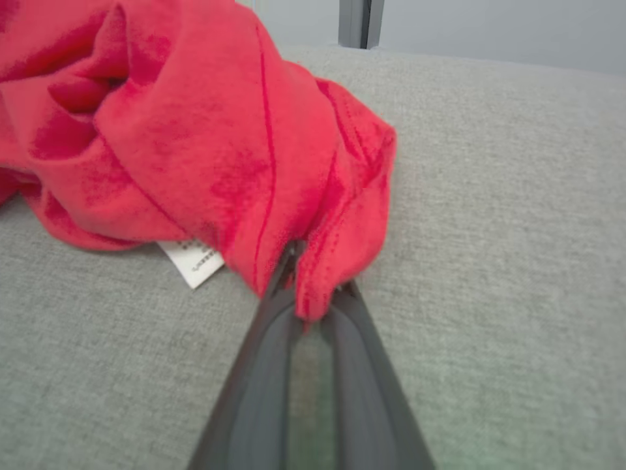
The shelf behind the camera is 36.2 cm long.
[request] Tell me how far it is between the white label at (191, 261) and the spot at (150, 183). (in centimeters) Number only.
[reply] 2.9
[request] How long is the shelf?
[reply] 36.2 cm
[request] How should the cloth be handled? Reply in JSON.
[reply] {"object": "red cloth", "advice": "Keep a firm pinch on the fabric and lift slowly so it doesn't slip or snag."}
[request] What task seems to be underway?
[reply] Gripping or moving a red cloth
[request] depth check: the red cloth at (194, 131) beyond the spot at (435, 217)?
[reply] No
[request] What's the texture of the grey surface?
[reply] Fine, speckled, fabric-like
